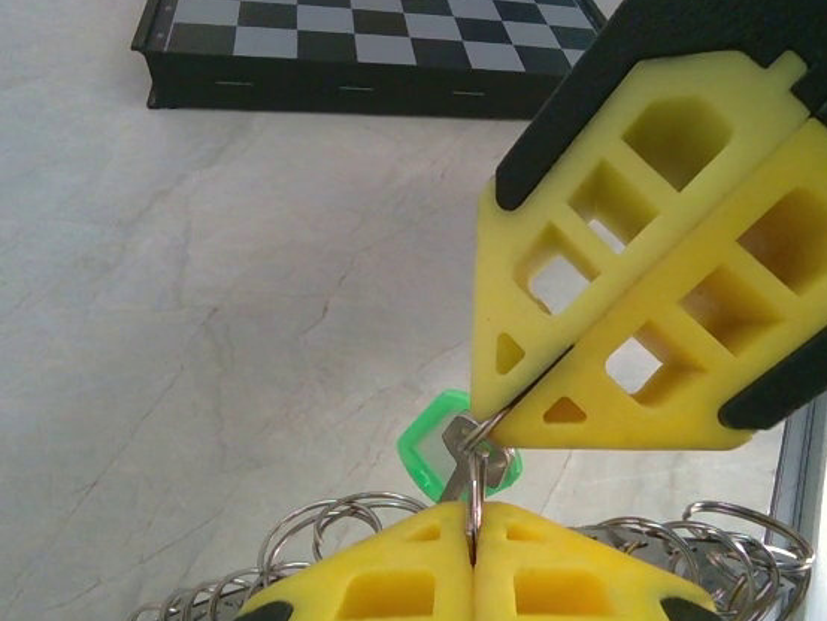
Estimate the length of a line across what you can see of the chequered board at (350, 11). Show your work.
Real size ≈ 32.3 cm
Edges: (176, 1), (593, 25)
Apparent size = sqrt((593 - 176)^2 + (25 - 1)^2) = 418 px
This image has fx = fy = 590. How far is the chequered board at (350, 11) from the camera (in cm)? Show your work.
Depth = focal length * real size / apparent size = 590 * 32.3 / 418 = 45.6 cm
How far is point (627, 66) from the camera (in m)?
0.072
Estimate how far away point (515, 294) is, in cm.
8.4
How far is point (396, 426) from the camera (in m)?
0.268
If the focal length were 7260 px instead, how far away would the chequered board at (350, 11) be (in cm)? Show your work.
Depth = focal length * real size / apparent size = 7260 * 32.3 / 418 = 561.0 cm
